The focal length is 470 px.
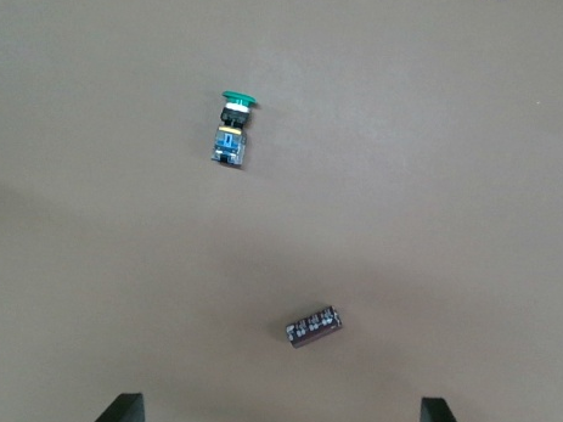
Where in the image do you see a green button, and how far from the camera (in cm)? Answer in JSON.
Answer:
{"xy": [230, 128], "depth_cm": 52.6}

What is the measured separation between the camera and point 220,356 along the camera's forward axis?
58.6 cm

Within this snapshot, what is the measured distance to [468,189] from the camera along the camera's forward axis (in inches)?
21.21

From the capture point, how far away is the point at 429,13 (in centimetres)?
52.9

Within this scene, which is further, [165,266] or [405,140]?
[165,266]

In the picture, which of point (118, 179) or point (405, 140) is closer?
point (405, 140)

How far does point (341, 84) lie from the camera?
1.788 ft

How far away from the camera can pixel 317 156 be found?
0.55 meters

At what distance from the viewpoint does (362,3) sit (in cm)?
53.5

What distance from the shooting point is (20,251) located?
0.60 metres

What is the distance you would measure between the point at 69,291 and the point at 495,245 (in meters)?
0.52

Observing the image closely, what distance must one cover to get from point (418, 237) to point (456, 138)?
0.405 ft

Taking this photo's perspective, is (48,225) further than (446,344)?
Yes

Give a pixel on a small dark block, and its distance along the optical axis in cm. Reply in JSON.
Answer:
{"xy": [315, 326], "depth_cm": 54.7}

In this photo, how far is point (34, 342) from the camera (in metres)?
0.61

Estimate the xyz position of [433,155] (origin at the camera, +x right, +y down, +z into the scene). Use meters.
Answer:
(0.177, -0.065, 0.540)

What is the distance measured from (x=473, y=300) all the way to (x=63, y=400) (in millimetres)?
534

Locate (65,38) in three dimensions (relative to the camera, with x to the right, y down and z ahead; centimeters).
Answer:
(-24.9, -19.9, 57.4)

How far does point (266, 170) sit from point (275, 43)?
14.5 cm
